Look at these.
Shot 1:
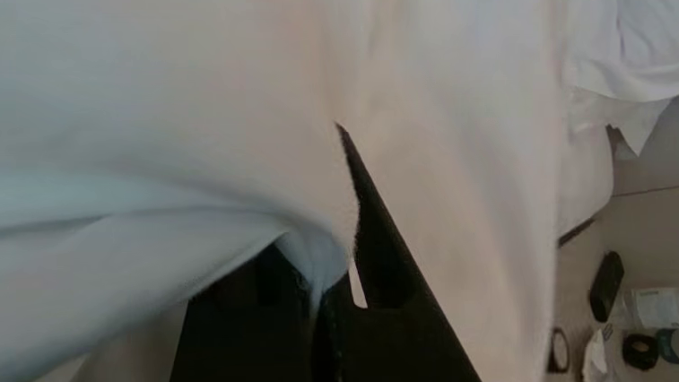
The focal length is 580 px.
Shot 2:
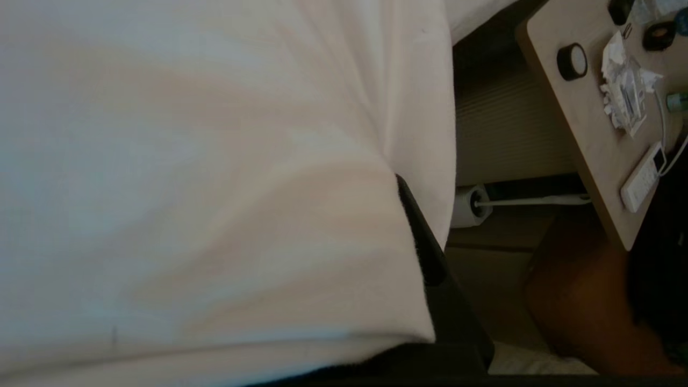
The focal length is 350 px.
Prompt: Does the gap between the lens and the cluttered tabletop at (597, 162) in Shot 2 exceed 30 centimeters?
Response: yep

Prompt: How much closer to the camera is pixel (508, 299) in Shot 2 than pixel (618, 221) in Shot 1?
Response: 28.6 centimeters

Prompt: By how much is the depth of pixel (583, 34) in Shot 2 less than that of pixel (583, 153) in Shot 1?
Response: 18.1 centimeters

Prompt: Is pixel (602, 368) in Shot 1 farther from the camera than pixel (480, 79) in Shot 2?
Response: yep

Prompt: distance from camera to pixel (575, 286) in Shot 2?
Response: 69.3 centimeters

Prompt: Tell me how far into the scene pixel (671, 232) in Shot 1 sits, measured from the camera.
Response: 106.9 centimeters

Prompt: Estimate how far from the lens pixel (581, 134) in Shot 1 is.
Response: 74.7 centimeters

